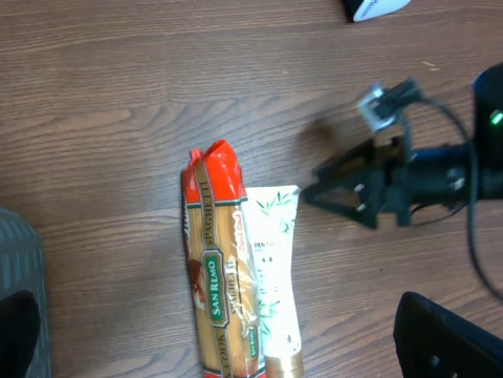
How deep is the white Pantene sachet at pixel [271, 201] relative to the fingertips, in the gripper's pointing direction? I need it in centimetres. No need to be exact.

27 cm from the fingertips.

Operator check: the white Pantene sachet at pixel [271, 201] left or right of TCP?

That's right.

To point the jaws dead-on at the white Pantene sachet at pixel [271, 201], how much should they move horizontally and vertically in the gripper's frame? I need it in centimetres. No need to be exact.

The gripper should go 7 cm to the right and 11 cm down.

